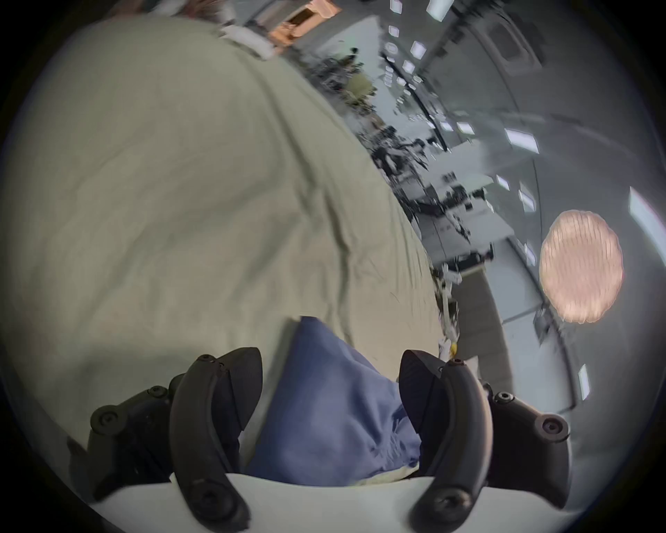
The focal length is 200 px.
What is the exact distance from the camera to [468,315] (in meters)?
1.025

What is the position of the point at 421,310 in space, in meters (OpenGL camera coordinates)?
(0.281, -0.137, -0.581)

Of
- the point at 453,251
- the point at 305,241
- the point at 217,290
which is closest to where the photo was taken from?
the point at 217,290

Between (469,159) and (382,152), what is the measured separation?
118.84 inches

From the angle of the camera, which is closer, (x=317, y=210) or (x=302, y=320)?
(x=302, y=320)

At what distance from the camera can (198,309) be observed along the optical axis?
0.354ft

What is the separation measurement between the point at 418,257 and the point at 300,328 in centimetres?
79.9

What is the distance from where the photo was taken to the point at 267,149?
0.226m

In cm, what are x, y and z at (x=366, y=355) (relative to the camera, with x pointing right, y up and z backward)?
(4.3, -11.8, -24.3)

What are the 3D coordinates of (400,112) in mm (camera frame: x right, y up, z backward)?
(2152, 5013, -4828)

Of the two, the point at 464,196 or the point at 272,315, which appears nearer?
the point at 272,315

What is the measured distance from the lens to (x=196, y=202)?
0.128 m

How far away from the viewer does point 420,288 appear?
666mm

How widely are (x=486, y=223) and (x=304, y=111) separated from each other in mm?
3464

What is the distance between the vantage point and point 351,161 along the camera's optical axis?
531mm

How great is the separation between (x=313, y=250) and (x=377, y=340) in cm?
16.8

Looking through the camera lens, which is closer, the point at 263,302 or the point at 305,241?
the point at 263,302

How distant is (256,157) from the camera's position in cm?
20.5

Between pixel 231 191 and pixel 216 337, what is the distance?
0.427ft

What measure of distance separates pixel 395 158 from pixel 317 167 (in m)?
4.497

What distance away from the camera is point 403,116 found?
4878 mm

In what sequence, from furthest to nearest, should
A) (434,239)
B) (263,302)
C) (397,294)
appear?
(434,239)
(397,294)
(263,302)

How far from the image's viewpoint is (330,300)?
0.225 meters
